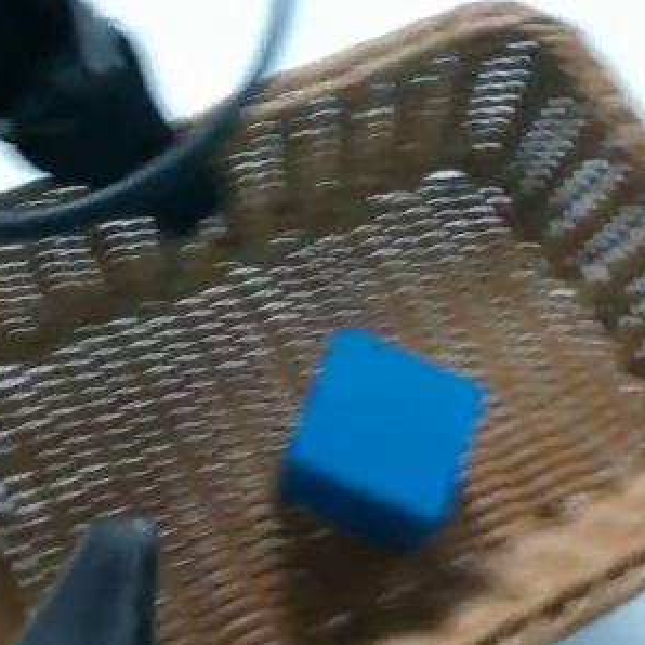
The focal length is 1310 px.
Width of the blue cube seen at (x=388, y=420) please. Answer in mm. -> 58 mm
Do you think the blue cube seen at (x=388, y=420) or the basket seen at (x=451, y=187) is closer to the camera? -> the blue cube
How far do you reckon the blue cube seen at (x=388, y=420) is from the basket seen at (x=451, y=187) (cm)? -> 16.4 cm
